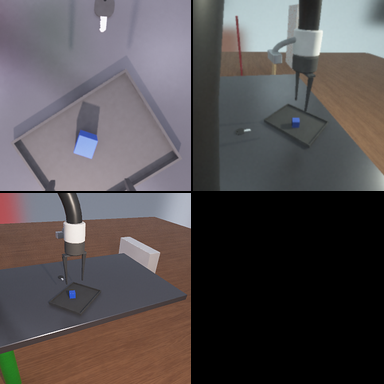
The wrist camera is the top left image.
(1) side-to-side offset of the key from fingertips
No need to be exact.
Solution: 2 centimetres to the right
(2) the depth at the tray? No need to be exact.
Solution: 24 centimetres
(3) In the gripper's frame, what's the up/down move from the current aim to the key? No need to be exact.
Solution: 19 centimetres up
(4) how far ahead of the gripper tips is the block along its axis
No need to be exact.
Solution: 5 centimetres
